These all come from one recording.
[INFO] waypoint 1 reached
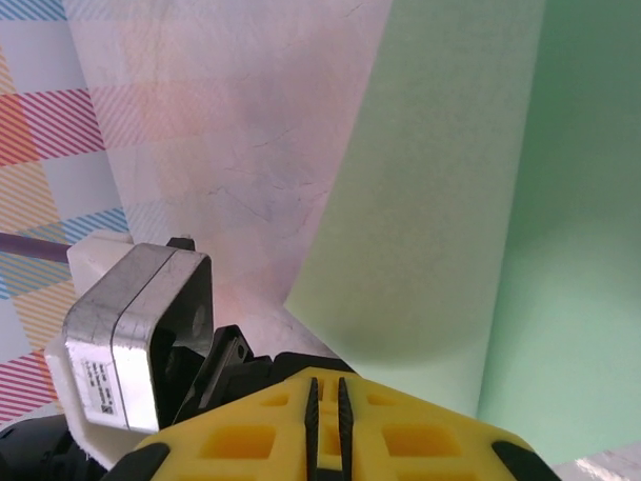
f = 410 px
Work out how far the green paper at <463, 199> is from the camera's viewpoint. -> around 12.6 cm
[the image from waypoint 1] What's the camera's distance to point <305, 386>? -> around 8.3 cm
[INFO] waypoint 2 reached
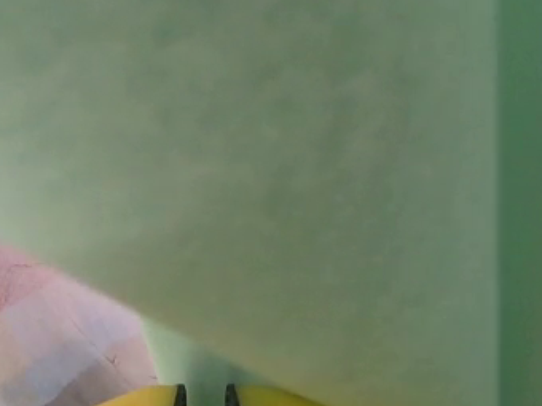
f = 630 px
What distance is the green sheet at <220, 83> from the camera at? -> around 6.4 cm
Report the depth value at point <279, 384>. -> around 8.3 cm
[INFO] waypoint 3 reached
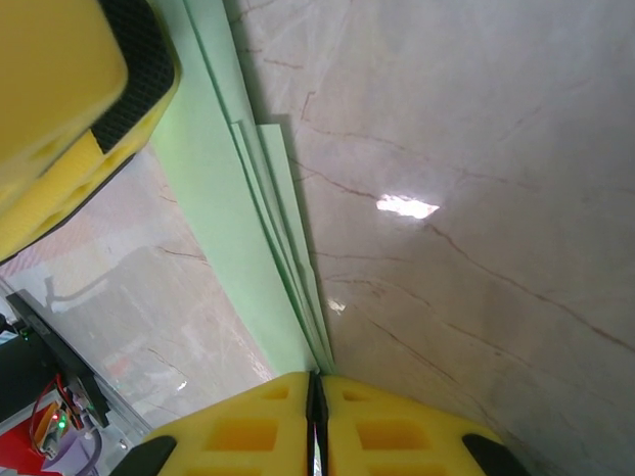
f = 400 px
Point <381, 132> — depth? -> around 5.5 cm
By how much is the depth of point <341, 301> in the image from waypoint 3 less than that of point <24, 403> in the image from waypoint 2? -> 11.4 cm
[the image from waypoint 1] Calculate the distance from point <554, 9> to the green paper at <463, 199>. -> around 5.2 cm
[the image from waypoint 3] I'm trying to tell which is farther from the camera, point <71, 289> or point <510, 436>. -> point <71, 289>
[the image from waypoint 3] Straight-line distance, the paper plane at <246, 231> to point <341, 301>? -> around 2.4 cm
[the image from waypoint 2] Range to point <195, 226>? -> around 7.5 cm
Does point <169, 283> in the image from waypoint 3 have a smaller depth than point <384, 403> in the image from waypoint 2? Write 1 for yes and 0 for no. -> 0
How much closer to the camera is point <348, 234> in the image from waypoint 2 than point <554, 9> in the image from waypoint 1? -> 2.9 cm
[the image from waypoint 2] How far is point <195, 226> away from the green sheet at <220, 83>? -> around 1.9 cm
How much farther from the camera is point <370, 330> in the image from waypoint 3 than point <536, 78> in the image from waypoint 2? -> 2.7 cm
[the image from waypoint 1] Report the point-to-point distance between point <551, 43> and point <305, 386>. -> around 9.6 cm
